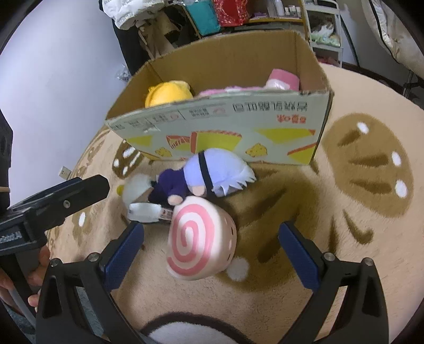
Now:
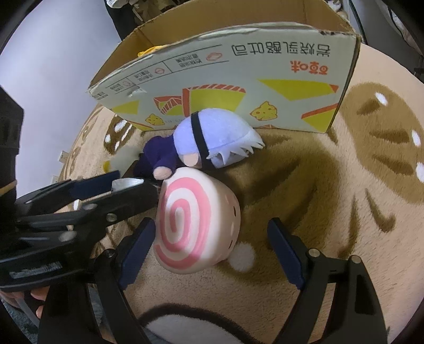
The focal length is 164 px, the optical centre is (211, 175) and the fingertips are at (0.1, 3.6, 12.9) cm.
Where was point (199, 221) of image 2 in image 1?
[204, 238]
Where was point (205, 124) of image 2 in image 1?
[210, 163]
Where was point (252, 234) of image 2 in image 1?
[246, 249]
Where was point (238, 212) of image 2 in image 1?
[234, 232]
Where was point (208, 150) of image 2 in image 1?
[212, 183]
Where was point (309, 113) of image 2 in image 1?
[293, 150]
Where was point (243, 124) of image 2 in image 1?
[239, 163]
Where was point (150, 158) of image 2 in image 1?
[164, 188]
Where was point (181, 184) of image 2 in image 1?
[190, 209]
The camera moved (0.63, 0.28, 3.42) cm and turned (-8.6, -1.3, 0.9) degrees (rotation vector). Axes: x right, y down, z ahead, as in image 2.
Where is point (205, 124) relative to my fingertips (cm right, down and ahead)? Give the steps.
Same point in image 1: (210, 163)
Lens distortion: too large to triangulate
Depth by eye ≈ 11.2 cm
Right of the camera = (x - centre x) · depth / focal length = (205 - 211) · 11.2 / 164 = -0.4 cm
Down from the camera = (y - centre y) · depth / focal length = (124 - 175) · 11.2 / 164 = -3.5 cm
From the fingertips = (right, down, depth) - fingertips = (-0.4, -3.5, 11.2) - (0.1, 3.6, 12.9) = (-0.5, -7.1, -1.7) cm
Between the fingers? no
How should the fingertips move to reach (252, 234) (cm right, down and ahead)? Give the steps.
Same point in image 1: (246, 249)
Lens distortion: too large to triangulate
Depth by eye ≈ 13.3 cm
Right of the camera ≈ 3.5 cm
Down from the camera ≈ 5.1 cm
From the fingertips = (right, down, depth) - fingertips = (3.5, 5.1, 13.3) - (0.1, 3.6, 12.9) = (3.4, 1.5, 0.4) cm
Between the fingers? maybe
